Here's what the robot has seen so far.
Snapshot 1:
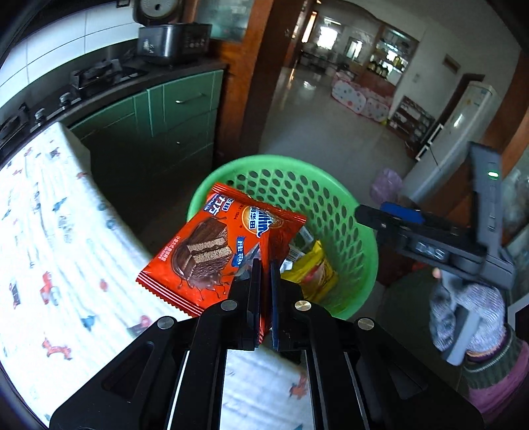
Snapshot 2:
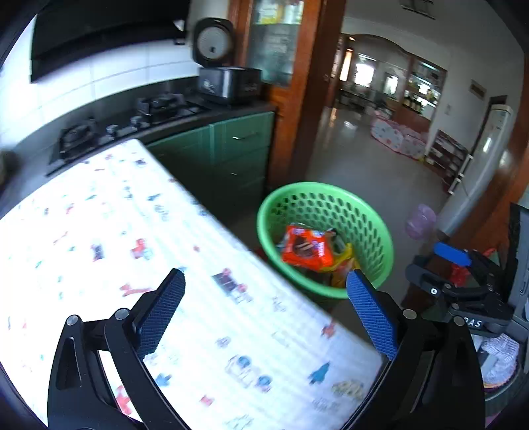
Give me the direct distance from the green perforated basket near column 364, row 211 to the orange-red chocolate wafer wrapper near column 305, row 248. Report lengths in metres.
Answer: 0.20
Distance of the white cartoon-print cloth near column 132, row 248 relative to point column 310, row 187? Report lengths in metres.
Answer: 0.37
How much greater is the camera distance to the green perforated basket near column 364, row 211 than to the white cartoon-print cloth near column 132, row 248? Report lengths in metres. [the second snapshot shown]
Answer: 0.17
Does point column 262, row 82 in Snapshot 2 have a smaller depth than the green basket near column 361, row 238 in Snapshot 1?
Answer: No
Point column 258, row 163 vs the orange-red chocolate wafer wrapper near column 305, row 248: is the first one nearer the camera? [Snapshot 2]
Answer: No
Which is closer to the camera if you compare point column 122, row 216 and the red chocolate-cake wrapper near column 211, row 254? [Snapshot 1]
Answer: red chocolate-cake wrapper near column 211, row 254
